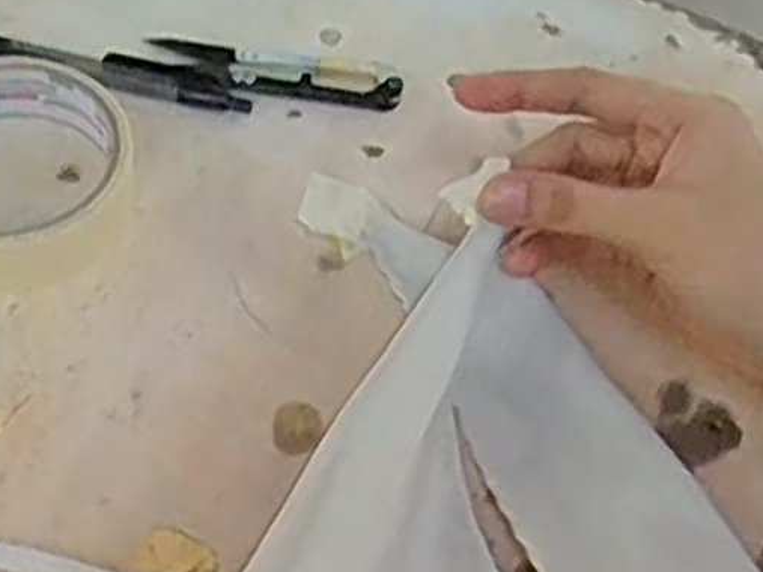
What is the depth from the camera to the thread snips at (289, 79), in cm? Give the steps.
Opposite edges: (148, 44), (404, 81)
Real size across the line of sight ≈ 10.3 cm
Size in the image = √((404 − 148)² + (81 − 44)²) = 259 px
Focal length ≈ 1080 px
Distance from the camera = focal length × real size ÷ size in the image = 1080 × 10.3 ÷ 259 = 42.9 cm
